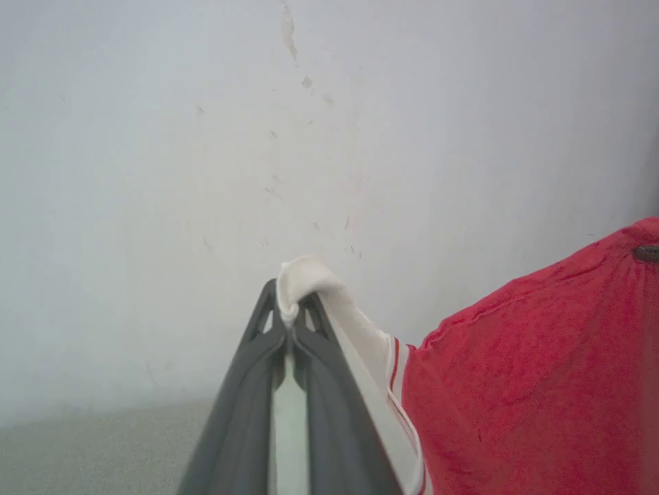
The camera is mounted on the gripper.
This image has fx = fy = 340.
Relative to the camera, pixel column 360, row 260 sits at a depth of 68.1 centimetres.
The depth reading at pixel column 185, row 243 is 56.1 centimetres.
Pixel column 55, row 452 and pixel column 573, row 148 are 109.5 centimetres apart.
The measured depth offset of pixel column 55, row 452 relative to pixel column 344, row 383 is 31.2 centimetres.
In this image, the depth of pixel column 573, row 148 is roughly 78.1 centimetres.
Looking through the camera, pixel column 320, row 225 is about 63.4 centimetres away.
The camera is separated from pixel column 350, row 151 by 61.7 centimetres.
